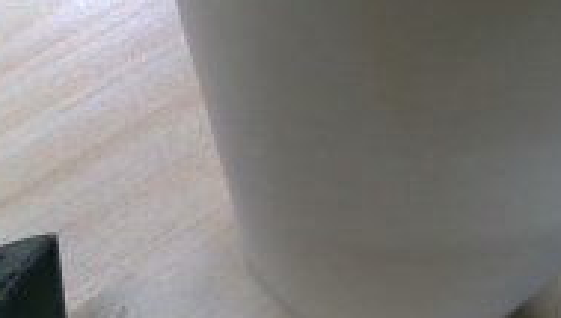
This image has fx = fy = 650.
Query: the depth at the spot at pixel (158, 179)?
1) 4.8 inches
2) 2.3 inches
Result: 1
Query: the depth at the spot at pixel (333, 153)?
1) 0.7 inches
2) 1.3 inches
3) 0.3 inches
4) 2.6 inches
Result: 4
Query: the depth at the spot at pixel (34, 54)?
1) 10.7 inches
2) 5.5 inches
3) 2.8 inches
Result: 2
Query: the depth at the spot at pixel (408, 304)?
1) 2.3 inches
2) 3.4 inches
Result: 2
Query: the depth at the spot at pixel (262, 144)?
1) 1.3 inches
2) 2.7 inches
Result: 2
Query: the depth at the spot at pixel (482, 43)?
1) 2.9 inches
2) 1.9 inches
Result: 2
